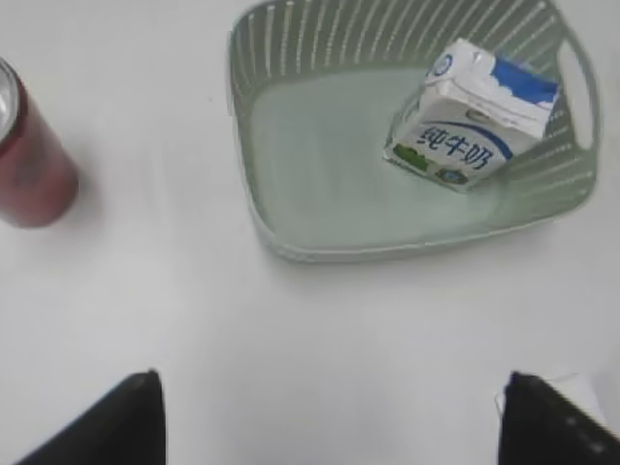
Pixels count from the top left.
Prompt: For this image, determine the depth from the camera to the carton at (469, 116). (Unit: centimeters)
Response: It's roughly 35.9 cm from the lens.

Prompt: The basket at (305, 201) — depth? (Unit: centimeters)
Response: 44.7 cm from the camera.

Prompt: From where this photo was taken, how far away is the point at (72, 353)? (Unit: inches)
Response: 16.2 in.

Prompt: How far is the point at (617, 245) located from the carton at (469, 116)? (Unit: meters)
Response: I'd say 0.186 m.

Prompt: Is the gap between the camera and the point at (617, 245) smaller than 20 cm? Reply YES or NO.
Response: NO.

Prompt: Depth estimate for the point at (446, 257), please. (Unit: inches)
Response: Roughly 17.7 in.

